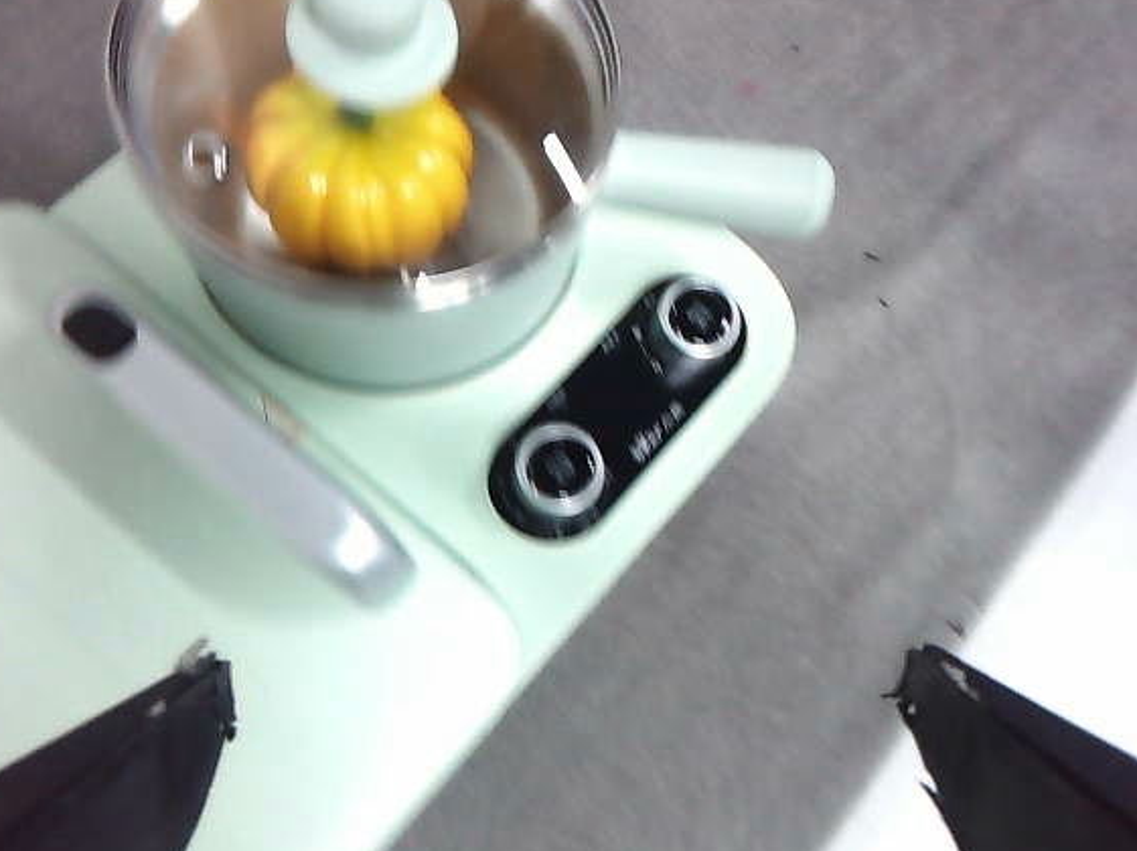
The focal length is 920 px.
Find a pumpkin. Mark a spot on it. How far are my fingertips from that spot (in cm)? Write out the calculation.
Where the fingertips would meet: at (578, 680), depth ≈ 12.3 cm
Pumpkin: at (363, 193), depth ≈ 31.5 cm
Forward = object depth - fingertip depth = 31.5 - 12.3 = 19.2 cm
Right of the fingertips ≈ -7.2 cm
Down from the fingertips ≈ -12.0 cm
Straight-line distance = √(forward² + right² + down²) = √(19.2² + (-7.2)² + (-12.0)²) = 23.8 cm
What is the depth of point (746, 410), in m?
0.371
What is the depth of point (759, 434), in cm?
42.8
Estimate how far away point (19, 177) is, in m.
0.414
